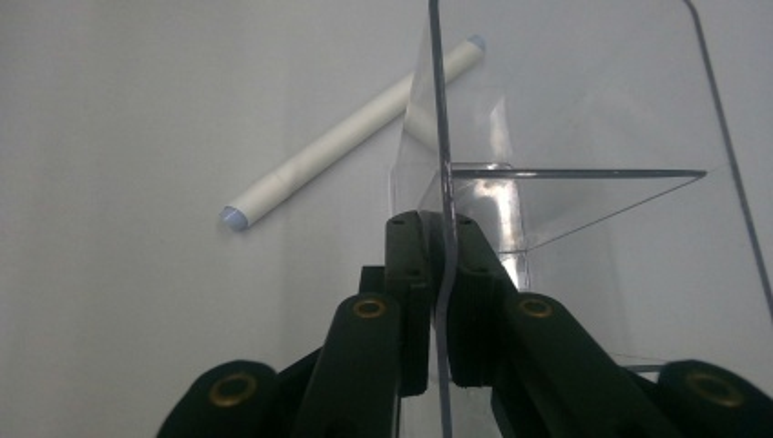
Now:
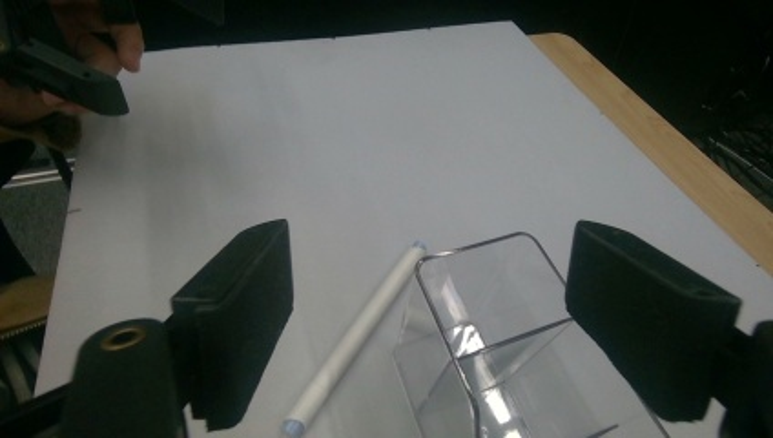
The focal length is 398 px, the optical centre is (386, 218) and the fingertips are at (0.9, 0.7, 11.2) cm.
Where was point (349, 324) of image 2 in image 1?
[345, 119]
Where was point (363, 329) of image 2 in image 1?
[360, 127]
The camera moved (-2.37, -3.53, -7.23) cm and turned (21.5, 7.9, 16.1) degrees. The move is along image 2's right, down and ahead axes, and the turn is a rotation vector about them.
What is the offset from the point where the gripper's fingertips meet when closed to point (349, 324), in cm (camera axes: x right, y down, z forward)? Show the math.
In image 1: (345, 119)
Lens distortion: small
Corrected for the turn = (345, 119) rotated by (-21.5, -7.9, -16.1) degrees = (284, 292)
Parallax in x = 284 - 349 = -65 px
Pixels from centre = 284 - 386 = -102 px
Depth = (focal length * move right - pixels from centre * move ahead) / parallax = (398 * (-2.37) - (-102) * (-7.23)) / (-65) = (-943.26 - 737.46) / (-65) = -1680.72 / (-65) = 25.9 cm
Right of the camera = (x - centre x) * depth / focal length = (349 - 386) * 25.9 / 398 = -2.4 cm
Down from the camera = (y - centre y) * depth / focal length = (324 - 218) * 25.9 / 398 = 6.9 cm
Offset = (right, down, depth) - fingertips = (-2.4, 6.9, 25.9) - (0.9, 0.7, 11.2) = (-3.3, 6.2, 14.7) cm
Between the fingers? no
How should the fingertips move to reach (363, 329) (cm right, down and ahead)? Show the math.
In image 1: (360, 127)
Lens distortion: small
Corrected for the turn = (360, 127) rotated by (-21.5, -7.9, -16.1) degrees = (301, 295)
Parallax in x = 301 - 363 = -62 px
Pixels from centre = 301 - 386 = -85 px
Depth = (focal length * move right - pixels from centre * move ahead) / parallax = (398 * (-2.37) - (-85) * (-7.23)) / (-62) = (-943.26 - 614.55) / (-62) = -1557.81 / (-62) = 25.1 cm
Right of the camera = (x - centre x) * depth / focal length = (363 - 386) * 25.1 / 398 = -1.5 cm
Down from the camera = (y - centre y) * depth / focal length = (329 - 218) * 25.1 / 398 = 7.0 cm
Offset = (right, down, depth) - fingertips = (-1.5, 7.0, 25.1) - (0.9, 0.7, 11.2) = (-2.4, 6.3, 13.9) cm
Between the fingers? no
